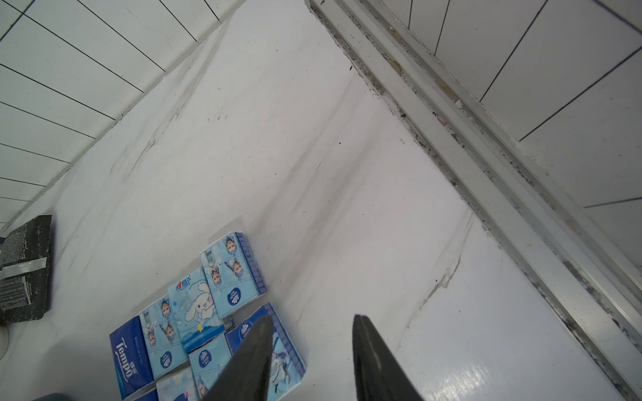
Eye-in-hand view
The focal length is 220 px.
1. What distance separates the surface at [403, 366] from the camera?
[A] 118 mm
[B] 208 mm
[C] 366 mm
[B]
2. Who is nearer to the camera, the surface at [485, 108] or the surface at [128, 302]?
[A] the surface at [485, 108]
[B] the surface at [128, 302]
[A]
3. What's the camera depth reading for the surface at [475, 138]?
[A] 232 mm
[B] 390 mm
[A]
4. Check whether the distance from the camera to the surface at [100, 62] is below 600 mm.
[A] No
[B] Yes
[B]
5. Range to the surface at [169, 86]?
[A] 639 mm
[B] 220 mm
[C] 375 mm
[C]
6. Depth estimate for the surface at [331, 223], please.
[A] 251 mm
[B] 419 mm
[A]
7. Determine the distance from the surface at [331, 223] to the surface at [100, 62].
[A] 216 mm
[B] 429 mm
[B]
